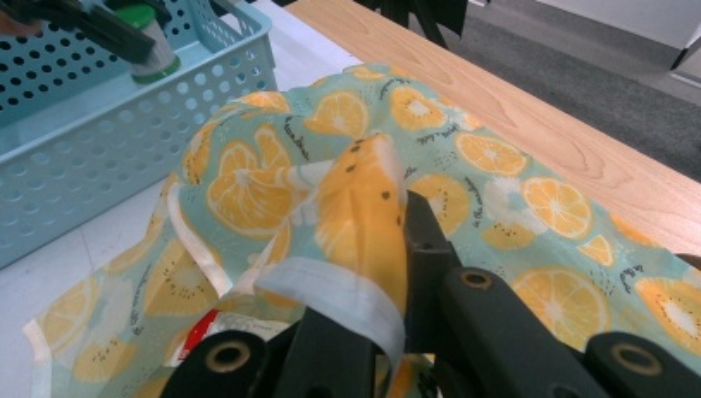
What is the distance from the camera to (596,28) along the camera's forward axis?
4.539ft

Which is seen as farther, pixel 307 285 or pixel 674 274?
pixel 674 274

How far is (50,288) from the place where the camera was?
271 mm

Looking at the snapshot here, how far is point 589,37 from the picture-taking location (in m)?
1.412

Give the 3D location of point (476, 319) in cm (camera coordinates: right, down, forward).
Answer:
(2.0, 2.0, 6.0)

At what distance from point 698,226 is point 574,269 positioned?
0.128 m

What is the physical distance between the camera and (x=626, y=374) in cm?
5.2

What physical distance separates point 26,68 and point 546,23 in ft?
5.582

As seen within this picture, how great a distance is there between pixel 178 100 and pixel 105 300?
15.5 cm

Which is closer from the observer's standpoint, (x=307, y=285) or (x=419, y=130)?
(x=307, y=285)

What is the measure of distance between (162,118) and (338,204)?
0.249 meters

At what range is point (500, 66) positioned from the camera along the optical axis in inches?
55.10

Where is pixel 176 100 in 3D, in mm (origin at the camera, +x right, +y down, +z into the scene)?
(-130, -74, 281)

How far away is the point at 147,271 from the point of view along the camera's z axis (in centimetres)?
19.0

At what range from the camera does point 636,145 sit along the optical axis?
1108 millimetres

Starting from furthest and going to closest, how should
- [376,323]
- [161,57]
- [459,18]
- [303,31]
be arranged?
[459,18]
[303,31]
[161,57]
[376,323]

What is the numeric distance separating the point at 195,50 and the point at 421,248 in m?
0.454

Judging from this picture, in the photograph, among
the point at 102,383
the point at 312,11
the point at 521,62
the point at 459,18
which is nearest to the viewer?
the point at 102,383

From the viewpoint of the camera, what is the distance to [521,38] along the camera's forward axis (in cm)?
148.6

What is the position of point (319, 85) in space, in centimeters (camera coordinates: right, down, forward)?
(-2.5, -9.3, 30.8)

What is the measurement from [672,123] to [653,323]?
1.293 meters

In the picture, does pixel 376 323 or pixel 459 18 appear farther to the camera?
pixel 459 18

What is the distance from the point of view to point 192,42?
0.451 metres
